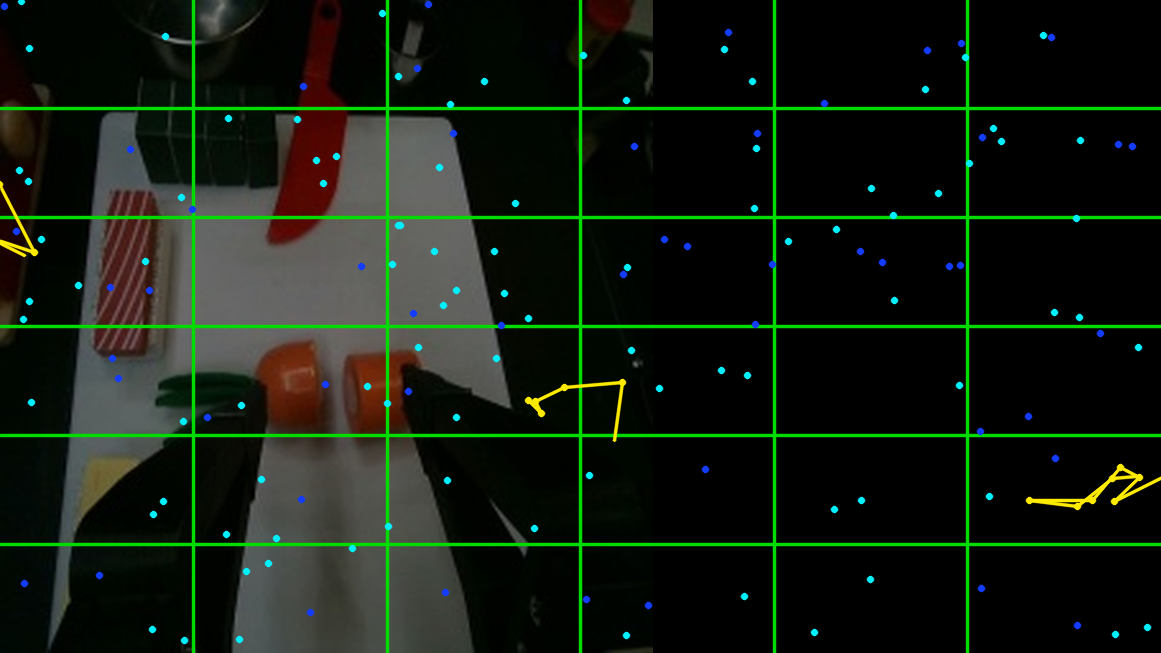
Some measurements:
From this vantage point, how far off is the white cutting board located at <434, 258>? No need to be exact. 11 inches
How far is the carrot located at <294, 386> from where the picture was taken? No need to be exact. 8 inches
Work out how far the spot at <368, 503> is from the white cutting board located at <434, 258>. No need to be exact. 5 inches
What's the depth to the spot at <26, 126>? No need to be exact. 9 inches
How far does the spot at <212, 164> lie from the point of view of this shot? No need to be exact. 10 inches
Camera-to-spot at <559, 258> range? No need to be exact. 12 inches
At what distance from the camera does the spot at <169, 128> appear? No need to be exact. 10 inches
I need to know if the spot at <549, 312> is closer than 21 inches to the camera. yep
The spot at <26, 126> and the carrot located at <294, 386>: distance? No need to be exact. 7 inches
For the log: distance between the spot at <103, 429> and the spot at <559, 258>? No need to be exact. 13 inches
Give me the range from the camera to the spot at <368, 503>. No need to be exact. 9 inches
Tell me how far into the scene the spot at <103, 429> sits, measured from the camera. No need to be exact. 9 inches
